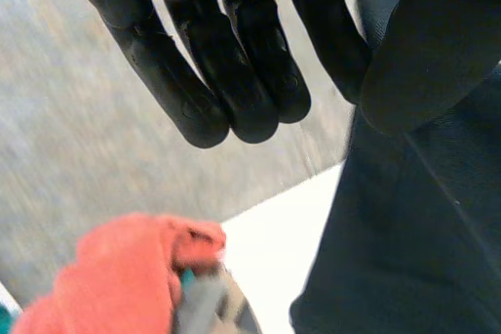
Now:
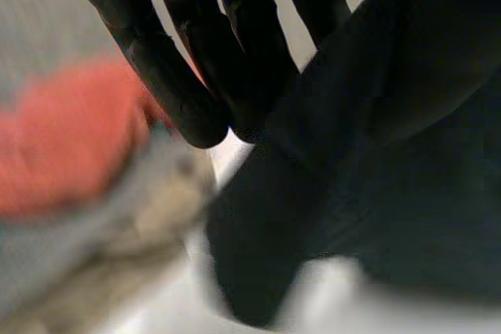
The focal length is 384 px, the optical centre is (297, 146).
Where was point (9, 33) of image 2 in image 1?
[9, 201]
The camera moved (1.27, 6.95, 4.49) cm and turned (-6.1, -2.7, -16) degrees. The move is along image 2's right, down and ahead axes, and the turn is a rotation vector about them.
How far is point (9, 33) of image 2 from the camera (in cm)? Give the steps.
In image 1: (9, 201)
Lens distortion: small
Corrected for the turn = (9, 201) rotated by (6.1, 2.7, 16) degrees = (38, 83)
Parallax in y = 83 − 33 = 50 px
Pixels from centre = 83 − 146 = -63 px
Depth = (focal length × move down − pixels from centre × move ahead) ÷ parallax = (384 × 6.95 − (-63) × 4.49) ÷ 50 = (2668.8 − (-282.87)) ÷ 50 = 2951.67 ÷ 50 = 59.0 cm
